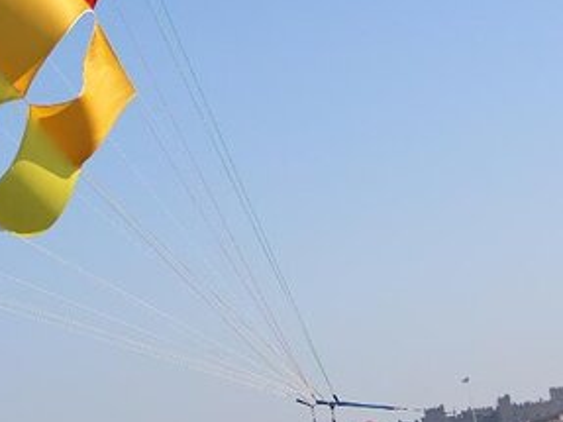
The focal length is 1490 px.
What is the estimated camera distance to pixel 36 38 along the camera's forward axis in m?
12.9

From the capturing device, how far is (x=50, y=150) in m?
13.8

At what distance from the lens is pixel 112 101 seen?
46.0 ft

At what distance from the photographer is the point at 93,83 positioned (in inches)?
550

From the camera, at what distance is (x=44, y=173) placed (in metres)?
13.7

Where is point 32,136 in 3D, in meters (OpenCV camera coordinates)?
(-2.31, -0.69, 13.83)

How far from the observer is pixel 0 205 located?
13.4m

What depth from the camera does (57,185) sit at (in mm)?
13712

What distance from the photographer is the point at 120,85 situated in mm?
14128

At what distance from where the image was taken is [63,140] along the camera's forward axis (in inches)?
545
